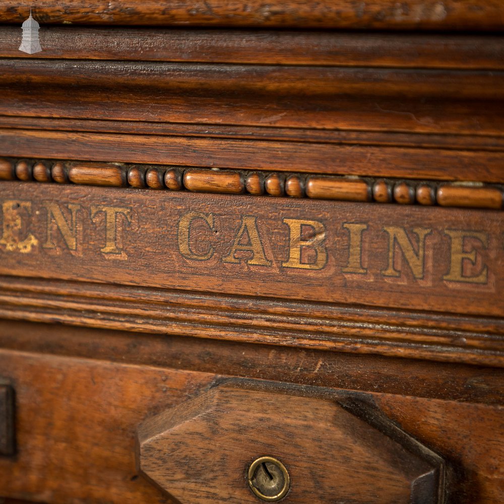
Query: Give me the direct distance from the wooden bead seen at x=337, y=189 to the letter 'c' seen at x=187, y=233. (in mm)
Result: 64 mm
Query: Give me the range from the camera to the letter 'c'. (in mm)
Result: 396 mm
Query: What is the depth value of the wooden bead seen at x=337, y=189 (mm)?
Result: 377 mm
